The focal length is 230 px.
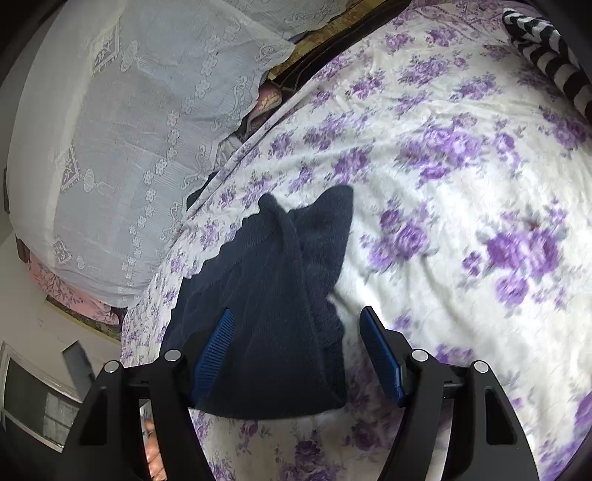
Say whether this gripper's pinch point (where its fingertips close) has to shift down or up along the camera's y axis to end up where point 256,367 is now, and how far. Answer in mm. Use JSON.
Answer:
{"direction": "down", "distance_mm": 42}

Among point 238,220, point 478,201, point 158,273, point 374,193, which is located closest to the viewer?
point 478,201

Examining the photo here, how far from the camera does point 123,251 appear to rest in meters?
0.733

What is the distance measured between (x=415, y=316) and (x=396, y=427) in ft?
0.179

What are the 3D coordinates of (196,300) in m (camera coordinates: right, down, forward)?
(-0.132, 0.064, 0.271)

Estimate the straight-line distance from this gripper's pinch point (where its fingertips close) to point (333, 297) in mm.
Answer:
26

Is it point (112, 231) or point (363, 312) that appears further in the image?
point (112, 231)

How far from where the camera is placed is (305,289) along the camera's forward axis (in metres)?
0.137

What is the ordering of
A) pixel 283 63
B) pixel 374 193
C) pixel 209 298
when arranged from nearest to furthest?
pixel 374 193
pixel 209 298
pixel 283 63

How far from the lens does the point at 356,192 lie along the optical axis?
17.6cm

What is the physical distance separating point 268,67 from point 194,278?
1.575 feet

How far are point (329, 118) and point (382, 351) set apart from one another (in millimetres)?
281

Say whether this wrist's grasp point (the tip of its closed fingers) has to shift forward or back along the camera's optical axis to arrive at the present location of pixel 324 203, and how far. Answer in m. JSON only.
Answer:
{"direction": "forward", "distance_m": 0.049}

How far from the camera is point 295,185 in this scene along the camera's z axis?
0.266 meters

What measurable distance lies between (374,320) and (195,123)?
625 mm

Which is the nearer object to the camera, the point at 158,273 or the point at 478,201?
the point at 478,201

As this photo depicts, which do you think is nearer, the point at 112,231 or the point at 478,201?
the point at 478,201

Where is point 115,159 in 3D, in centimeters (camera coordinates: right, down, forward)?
(-58.6, -29.6, 51.0)

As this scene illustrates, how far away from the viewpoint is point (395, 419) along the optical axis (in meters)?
0.075

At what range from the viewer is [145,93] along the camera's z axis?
1.308ft

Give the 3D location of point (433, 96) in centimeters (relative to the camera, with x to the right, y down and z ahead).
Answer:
(13.3, -15.2, 15.3)

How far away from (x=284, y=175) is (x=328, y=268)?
19.6 cm

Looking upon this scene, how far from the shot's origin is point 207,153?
56.0 centimetres

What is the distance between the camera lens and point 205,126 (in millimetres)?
502

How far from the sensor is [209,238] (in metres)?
0.435

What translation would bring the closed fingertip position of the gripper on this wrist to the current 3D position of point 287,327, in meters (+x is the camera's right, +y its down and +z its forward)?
(-0.008, 0.011, 0.008)

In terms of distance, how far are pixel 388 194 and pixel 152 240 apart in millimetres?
848
